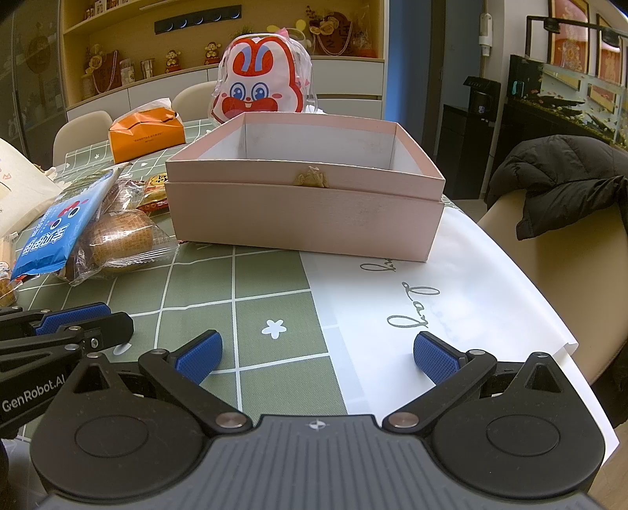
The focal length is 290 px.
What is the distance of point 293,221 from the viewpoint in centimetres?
20.4

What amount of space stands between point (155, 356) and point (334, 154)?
0.334m

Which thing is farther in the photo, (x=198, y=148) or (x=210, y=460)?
(x=198, y=148)

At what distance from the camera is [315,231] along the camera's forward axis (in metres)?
0.206

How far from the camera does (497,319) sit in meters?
0.163

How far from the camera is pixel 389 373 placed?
0.140m

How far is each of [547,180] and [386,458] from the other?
54.7 cm

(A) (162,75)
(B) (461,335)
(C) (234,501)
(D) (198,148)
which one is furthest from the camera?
(A) (162,75)

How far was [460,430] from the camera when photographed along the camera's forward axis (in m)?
0.048

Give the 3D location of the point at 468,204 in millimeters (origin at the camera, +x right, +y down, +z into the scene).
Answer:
(1158, -467, 1995)

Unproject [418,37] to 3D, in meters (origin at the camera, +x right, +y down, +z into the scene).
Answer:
(1.035, -2.341, 2.181)

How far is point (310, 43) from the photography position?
1202mm

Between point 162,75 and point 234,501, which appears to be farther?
point 162,75

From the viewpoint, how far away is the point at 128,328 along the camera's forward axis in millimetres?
144

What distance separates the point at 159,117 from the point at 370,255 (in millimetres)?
520

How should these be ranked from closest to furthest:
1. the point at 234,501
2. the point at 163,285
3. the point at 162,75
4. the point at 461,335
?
the point at 234,501
the point at 461,335
the point at 163,285
the point at 162,75

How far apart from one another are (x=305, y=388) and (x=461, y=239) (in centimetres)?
18.3

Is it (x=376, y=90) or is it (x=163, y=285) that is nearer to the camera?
(x=163, y=285)

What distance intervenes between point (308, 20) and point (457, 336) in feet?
5.432

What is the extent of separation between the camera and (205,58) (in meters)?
1.168

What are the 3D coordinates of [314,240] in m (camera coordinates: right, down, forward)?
(-0.002, -0.018, 0.211)

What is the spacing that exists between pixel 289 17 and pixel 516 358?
1.694 m

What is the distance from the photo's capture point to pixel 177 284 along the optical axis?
18.9 centimetres
